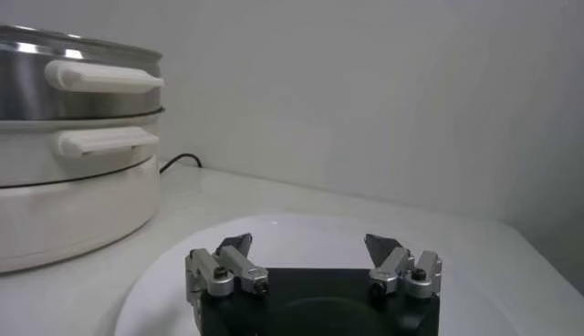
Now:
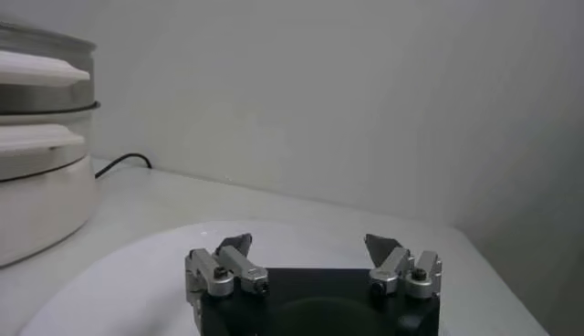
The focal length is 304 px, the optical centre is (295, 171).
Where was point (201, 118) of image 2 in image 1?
[247, 119]
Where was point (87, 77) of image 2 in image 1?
[161, 83]
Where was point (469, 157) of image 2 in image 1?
[520, 150]
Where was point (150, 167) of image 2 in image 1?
[200, 166]
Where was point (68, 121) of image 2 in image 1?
[143, 124]
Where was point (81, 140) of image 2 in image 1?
[156, 139]
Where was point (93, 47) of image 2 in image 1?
[160, 56]
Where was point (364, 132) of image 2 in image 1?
[408, 128]
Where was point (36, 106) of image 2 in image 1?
[119, 111]
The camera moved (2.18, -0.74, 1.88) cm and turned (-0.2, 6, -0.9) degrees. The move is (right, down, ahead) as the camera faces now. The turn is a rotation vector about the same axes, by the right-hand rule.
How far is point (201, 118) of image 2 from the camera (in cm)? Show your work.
Match in image 1: (247, 119)
Lens distortion: small
With the camera's turn undone = (247, 119) rotated by (0.2, -6, 0.9) degrees = (215, 116)
Parallax in x = 215 - 201 = 14 px
Pixels from centre = 215 - 295 = -80 px
Depth = (focal length * move right - pixels from centre * move ahead) / parallax = (304 * 2.18 - (-80) * 1.88) / 14 = (662.72 - (-150.4)) / 14 = 813.12 / 14 = 58.1 cm
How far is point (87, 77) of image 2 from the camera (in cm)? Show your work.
Match in image 1: (161, 83)
Lens distortion: small
With the camera's turn undone = (161, 83) rotated by (0.2, -6, 0.9) degrees = (122, 75)
Parallax in x = 122 - 87 = 35 px
Pixels from centre = 122 - 295 = -173 px
Depth = (focal length * move right - pixels from centre * move ahead) / parallax = (304 * 2.18 - (-173) * 1.88) / 35 = (662.72 - (-325.24)) / 35 = 987.96 / 35 = 28.2 cm
